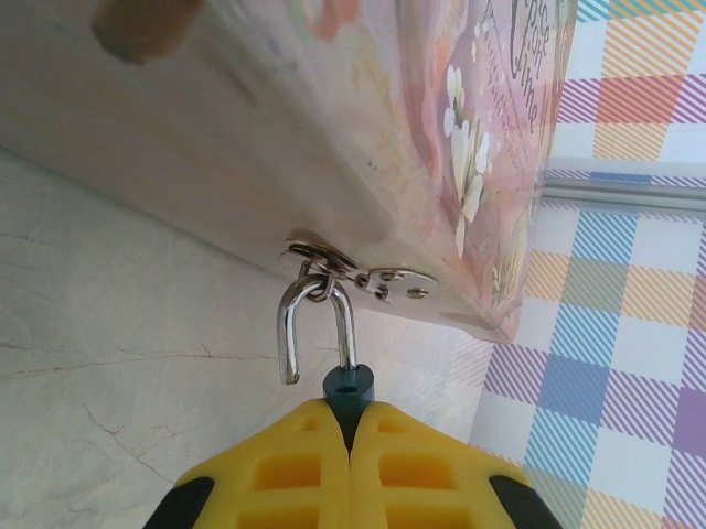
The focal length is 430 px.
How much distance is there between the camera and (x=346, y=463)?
6.6 cm

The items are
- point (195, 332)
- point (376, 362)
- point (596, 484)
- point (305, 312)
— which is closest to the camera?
point (195, 332)

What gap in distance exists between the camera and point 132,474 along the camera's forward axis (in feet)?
0.461

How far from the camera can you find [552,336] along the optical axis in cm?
71.6

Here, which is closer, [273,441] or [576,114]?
[273,441]

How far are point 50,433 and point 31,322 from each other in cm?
3.2

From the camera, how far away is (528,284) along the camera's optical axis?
2.502 feet

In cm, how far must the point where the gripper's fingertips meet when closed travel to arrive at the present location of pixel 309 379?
13.5

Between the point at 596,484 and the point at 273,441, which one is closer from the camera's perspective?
the point at 273,441

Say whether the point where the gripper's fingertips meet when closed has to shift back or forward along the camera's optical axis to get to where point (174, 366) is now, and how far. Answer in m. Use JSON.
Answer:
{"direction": "forward", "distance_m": 0.055}

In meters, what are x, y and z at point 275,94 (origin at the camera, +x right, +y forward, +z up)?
(-0.007, 0.041, 0.016)

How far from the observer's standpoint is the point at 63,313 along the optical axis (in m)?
0.113

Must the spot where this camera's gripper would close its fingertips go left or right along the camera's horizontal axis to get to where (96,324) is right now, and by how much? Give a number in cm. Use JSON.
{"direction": "left", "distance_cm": 7.1}

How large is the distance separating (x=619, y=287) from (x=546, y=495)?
1.142 feet

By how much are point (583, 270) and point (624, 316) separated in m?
0.098

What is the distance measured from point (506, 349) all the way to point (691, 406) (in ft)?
0.842

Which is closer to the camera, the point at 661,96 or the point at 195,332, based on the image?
the point at 195,332

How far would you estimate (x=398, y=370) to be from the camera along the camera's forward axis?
0.334 meters

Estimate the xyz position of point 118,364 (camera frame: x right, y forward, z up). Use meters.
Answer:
(-0.069, 0.129, -0.030)

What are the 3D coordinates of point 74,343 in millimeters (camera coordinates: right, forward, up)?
(-74, 117, -21)

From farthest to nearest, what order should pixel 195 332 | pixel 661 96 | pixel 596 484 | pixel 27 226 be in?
1. pixel 596 484
2. pixel 661 96
3. pixel 195 332
4. pixel 27 226

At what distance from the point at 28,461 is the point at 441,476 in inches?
4.28

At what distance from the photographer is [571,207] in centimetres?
78.5

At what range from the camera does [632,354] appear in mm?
661

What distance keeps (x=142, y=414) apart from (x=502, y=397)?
26.62 inches

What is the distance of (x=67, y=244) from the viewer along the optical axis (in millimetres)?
111

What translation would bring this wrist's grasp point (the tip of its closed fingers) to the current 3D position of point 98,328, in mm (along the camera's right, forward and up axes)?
(-71, 29, 17)
